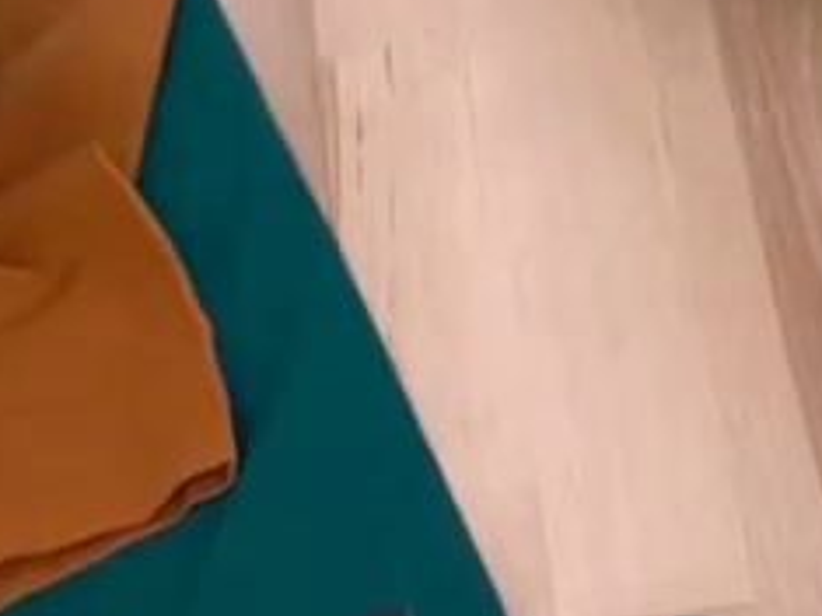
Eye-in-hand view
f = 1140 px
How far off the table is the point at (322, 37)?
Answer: ~0.0 cm
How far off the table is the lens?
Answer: ~26.8 cm
